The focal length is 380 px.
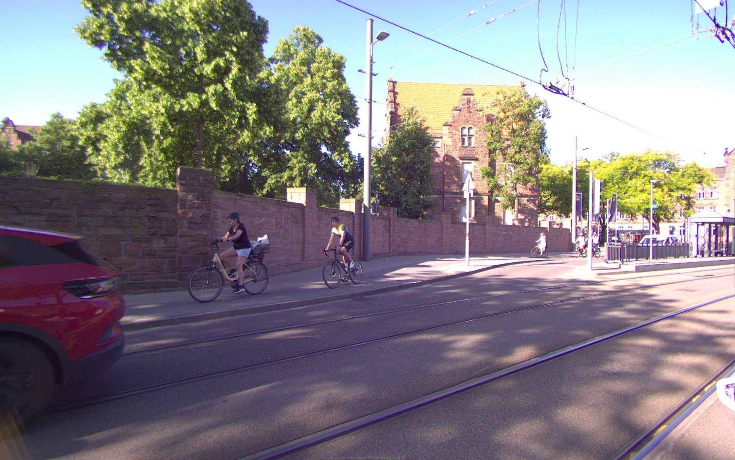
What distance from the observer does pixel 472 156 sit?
43.5 meters

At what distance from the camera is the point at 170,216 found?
874 cm

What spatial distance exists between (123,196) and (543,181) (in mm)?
62499

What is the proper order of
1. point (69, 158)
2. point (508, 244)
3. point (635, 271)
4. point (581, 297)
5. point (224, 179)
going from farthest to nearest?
point (69, 158) > point (224, 179) > point (508, 244) > point (635, 271) > point (581, 297)

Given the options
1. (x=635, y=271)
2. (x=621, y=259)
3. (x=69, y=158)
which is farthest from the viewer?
(x=69, y=158)

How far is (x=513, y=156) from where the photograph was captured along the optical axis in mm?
39421

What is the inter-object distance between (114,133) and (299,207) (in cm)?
796

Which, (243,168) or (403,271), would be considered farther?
(243,168)

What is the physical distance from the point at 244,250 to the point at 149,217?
7.38 ft

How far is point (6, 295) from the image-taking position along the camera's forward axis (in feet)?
9.13

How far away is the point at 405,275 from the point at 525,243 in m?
22.6

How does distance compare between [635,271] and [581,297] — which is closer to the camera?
[581,297]

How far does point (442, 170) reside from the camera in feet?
143

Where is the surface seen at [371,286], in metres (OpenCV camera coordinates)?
(0.02, 1.34, 9.87)

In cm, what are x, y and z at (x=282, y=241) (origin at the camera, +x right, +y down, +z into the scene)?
(-279, 26, 1194)

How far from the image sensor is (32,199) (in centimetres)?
738

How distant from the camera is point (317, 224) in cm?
1389

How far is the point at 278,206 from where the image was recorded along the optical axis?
38.4 feet

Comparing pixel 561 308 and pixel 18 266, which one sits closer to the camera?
pixel 18 266

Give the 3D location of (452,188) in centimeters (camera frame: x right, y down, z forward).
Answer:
(943, -489, 4337)

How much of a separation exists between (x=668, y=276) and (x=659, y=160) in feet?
152

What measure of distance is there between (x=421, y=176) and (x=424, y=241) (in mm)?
5325

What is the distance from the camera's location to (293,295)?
323 inches
